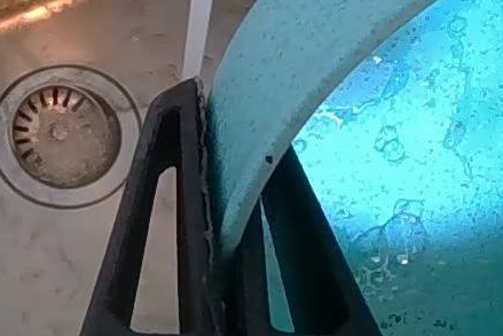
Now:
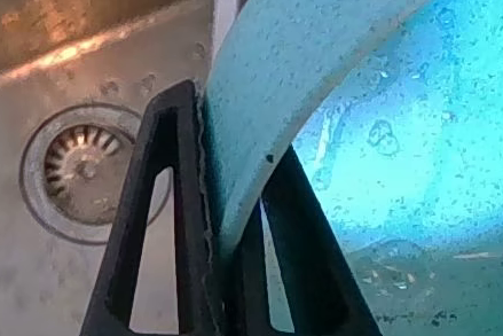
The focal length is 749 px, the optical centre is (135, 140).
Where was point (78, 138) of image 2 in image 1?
[48, 99]
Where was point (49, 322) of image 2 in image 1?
[19, 285]
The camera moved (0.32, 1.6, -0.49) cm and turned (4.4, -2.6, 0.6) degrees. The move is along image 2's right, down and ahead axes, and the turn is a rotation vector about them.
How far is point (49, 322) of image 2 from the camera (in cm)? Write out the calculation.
Same point in image 1: (19, 285)
Lens distortion: small
Corrected for the turn = (19, 285) rotated by (-4.4, 2.6, -0.6) degrees = (54, 346)
Disparity in y = 346 - 322 = 24 px
Pixels from centre = 346 - 140 = 206 px
Depth = (focal length · move down - pixels from centre · move ahead) / disparity = (749 · 1.6 - 206 · (-0.49)) / 24 = (1198.4 - (-100.94)) / 24 = 1299.34 / 24 = 54.1 cm
